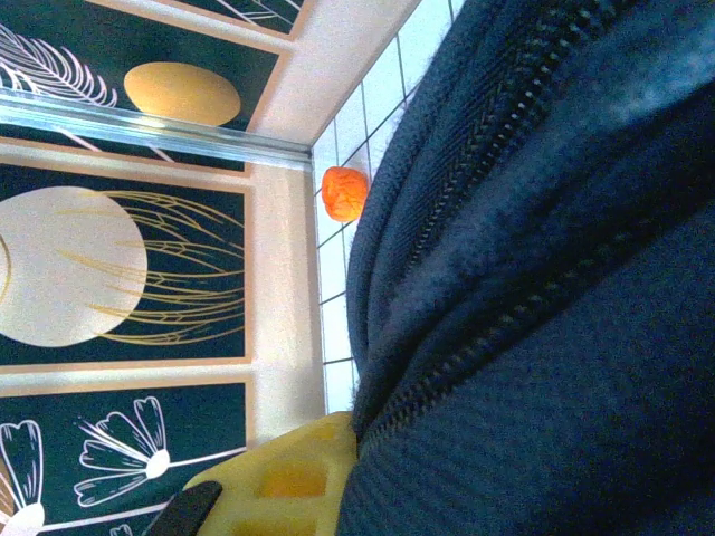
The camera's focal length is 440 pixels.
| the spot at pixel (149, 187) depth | 76.2 centimetres |
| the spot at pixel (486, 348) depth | 7.0 centimetres |
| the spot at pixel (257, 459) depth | 7.1 centimetres |
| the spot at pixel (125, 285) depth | 70.9 centimetres |
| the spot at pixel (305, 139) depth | 86.9 centimetres |
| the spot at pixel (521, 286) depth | 7.1 centimetres |
